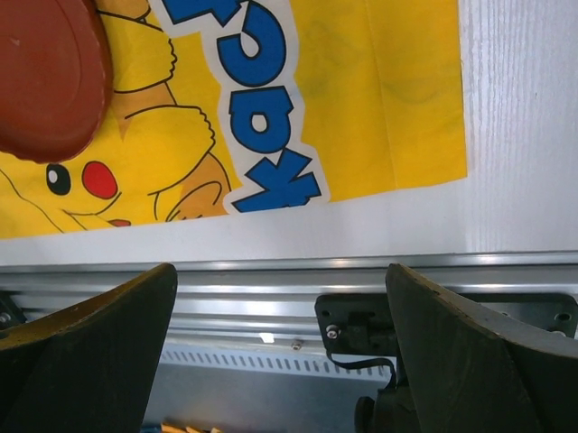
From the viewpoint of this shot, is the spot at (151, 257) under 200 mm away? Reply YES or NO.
NO

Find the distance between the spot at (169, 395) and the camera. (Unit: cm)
Around 48.5 cm.

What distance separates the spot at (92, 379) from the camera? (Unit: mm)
That's 84 mm.

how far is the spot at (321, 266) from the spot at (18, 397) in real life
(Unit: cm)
About 25.8 cm apart.

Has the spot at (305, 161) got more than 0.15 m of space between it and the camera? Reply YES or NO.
YES

